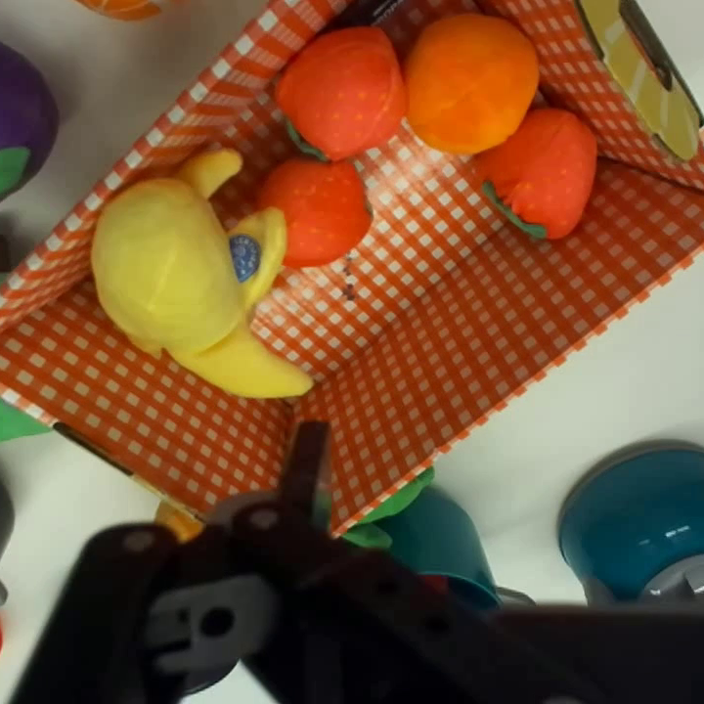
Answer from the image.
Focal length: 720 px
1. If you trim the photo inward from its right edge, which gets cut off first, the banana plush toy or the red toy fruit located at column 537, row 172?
the red toy fruit
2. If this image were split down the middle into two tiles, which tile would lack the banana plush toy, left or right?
right
